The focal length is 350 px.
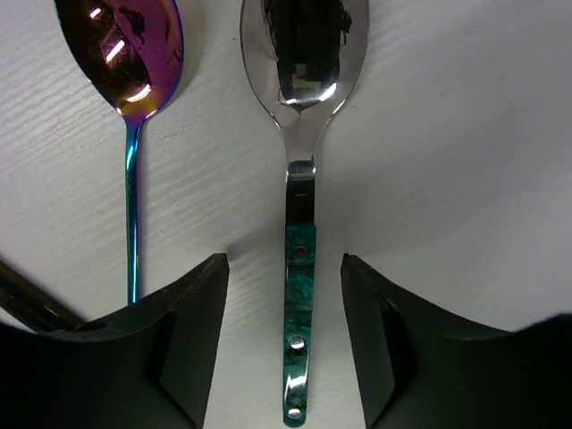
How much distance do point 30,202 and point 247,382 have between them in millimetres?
130

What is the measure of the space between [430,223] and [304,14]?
0.096 meters

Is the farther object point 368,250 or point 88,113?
point 368,250

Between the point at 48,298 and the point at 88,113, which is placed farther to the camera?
the point at 48,298

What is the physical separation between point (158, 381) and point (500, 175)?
14.4 cm

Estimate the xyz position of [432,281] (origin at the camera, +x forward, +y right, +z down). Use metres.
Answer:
(0.160, 0.068, 0.031)

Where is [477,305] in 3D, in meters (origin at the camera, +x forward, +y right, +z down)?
(0.165, 0.092, 0.043)

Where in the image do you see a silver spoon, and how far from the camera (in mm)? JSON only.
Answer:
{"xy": [304, 54], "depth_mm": 116}

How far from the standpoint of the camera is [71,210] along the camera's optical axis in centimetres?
14.5

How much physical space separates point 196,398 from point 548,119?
16.1 centimetres

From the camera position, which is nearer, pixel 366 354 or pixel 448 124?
pixel 366 354

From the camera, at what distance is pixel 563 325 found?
3.5 cm

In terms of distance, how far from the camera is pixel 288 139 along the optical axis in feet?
0.442

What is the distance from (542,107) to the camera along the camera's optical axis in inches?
5.27

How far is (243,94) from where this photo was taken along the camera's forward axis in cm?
13.1

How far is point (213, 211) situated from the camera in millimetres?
146

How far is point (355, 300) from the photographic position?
12.2cm

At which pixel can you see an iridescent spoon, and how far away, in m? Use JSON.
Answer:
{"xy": [124, 54], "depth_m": 0.107}

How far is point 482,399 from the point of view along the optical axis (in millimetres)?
49
